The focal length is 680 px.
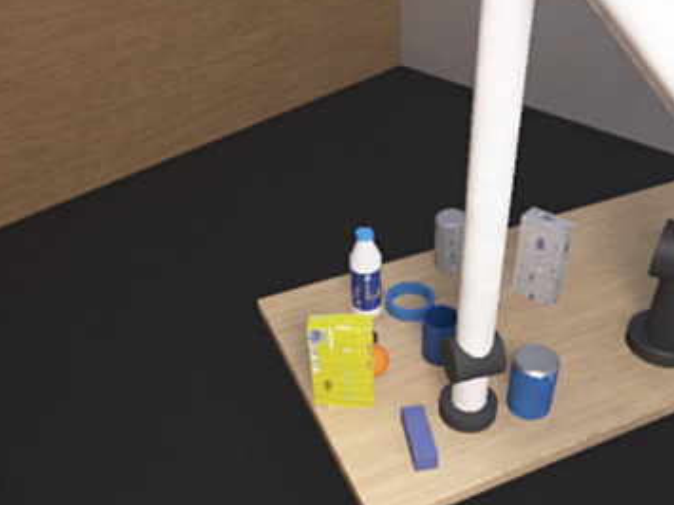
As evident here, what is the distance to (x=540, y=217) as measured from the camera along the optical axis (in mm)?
1254

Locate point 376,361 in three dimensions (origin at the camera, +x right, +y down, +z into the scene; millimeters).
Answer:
(70, 189, 1145)

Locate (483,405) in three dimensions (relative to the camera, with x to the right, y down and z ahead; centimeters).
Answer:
(23.7, 24.7, 106.1)

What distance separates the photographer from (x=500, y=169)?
0.817 m

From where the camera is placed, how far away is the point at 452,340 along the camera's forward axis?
3.289 ft

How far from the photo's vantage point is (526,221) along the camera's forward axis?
4.131 feet

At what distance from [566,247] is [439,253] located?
0.262 metres

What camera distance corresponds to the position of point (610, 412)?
3.536 ft

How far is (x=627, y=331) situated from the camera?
3.947 feet

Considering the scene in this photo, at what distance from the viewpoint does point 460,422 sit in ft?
3.434

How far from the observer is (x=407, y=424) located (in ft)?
3.418
